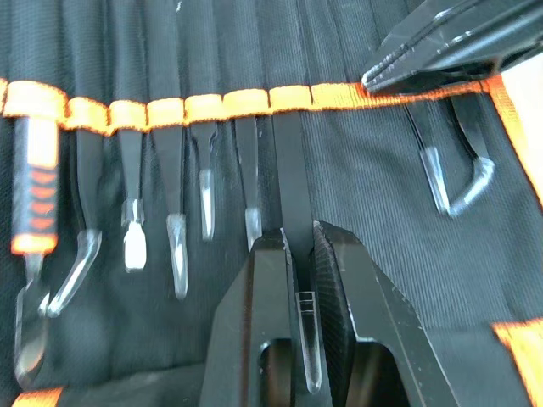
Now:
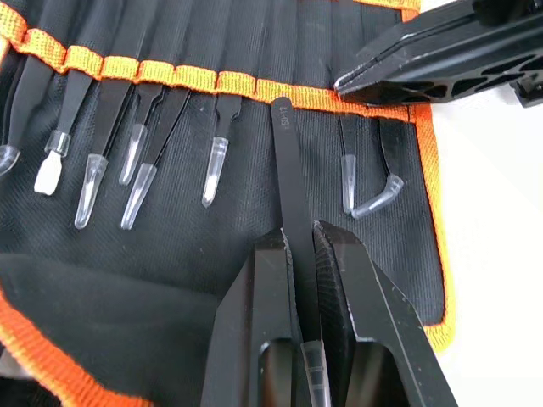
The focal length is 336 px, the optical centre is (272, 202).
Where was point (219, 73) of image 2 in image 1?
[269, 91]
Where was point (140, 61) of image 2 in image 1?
[183, 99]
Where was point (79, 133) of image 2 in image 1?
[147, 191]
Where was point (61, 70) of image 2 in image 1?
[109, 132]
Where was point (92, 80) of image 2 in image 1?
[142, 134]
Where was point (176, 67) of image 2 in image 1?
[223, 96]
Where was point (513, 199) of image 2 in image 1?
out of view
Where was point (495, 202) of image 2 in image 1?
out of view
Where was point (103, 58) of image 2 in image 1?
[145, 105]
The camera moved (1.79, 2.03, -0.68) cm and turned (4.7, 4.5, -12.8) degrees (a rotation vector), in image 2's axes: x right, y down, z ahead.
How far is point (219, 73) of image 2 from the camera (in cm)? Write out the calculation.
Match in image 1: (269, 91)
Lens distortion: small
Corrected for the turn = (269, 91) rotated by (-4.7, -4.5, 12.8) degrees = (264, 120)
Shift in y = 120 - 73 = 47 px
Pixels from centre = 120 - 202 = -82 px
Depth = (focal length × move down - pixels from centre × move ahead) / shift = (336 × 2.03 - (-82) × (-0.68)) / 47 = (682.08 - 55.76) / 47 = 626.32 / 47 = 13.3 cm
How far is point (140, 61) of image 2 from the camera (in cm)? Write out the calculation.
Match in image 1: (183, 99)
Lens distortion: small
Corrected for the turn = (183, 99) rotated by (-4.7, -4.5, 12.8) degrees = (179, 107)
Shift in y = 107 - 61 = 46 px
Pixels from centre = 107 - 202 = -95 px
Depth = (focal length × move down - pixels from centre × move ahead) / shift = (336 × 2.03 - (-95) × (-0.68)) / 46 = (682.08 - 64.6) / 46 = 617.48 / 46 = 13.4 cm
